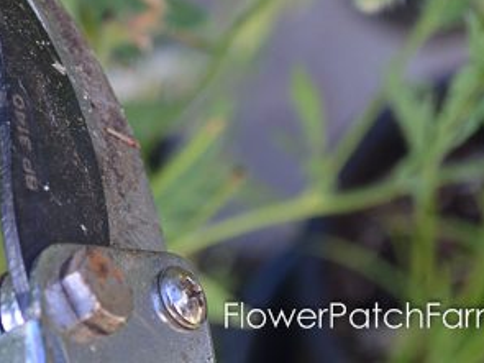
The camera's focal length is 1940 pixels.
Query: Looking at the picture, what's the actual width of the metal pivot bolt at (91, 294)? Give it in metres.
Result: 0.012 m.
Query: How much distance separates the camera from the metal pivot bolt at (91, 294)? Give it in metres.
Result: 0.252 m.
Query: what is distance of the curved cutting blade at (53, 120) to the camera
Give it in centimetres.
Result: 27.1 cm.
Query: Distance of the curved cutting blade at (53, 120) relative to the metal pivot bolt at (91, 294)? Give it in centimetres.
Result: 2.9 cm.
